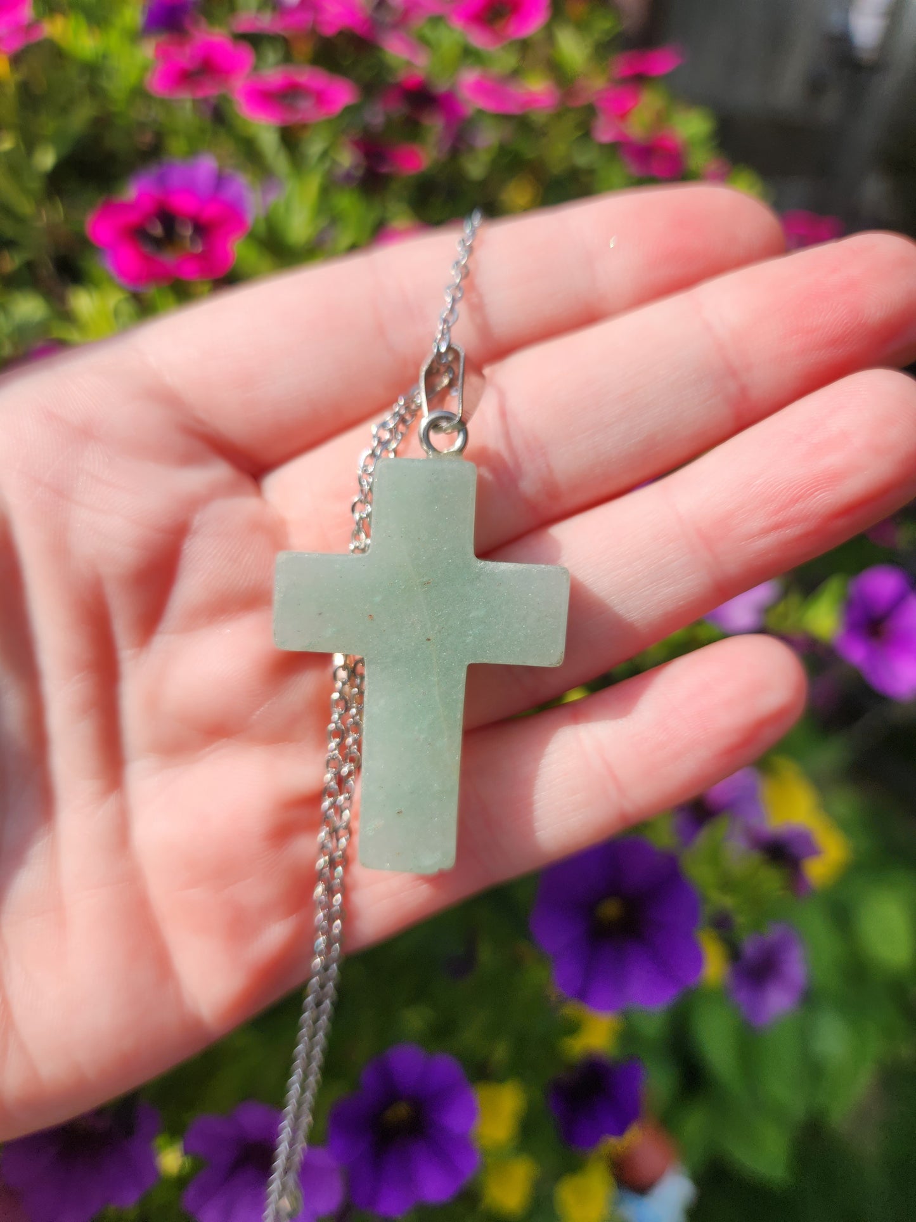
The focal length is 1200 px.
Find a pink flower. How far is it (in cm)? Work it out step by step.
Location: (174, 224)
Opposite edges: (103, 250), (250, 195)
Size in the image = √((250 − 103)² + (250 − 195)²) = 157 px
Actual size ≈ 4.3 cm
Distance from the camera = focal length × actual size / size in the image = 1200 × 4.3 / 157 = 32.9 cm
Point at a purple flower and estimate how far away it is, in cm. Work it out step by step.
Location: (619, 926)
Opposite edges: (567, 859), (673, 997)
Size in the image = √((673 − 567)² + (997 − 859)²) = 174 px
Actual size ≈ 4.3 cm
Distance from the camera = focal length × actual size / size in the image = 1200 × 4.3 / 174 = 29.7 cm
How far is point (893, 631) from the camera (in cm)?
33.8
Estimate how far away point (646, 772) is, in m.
0.28
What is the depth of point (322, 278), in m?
0.29
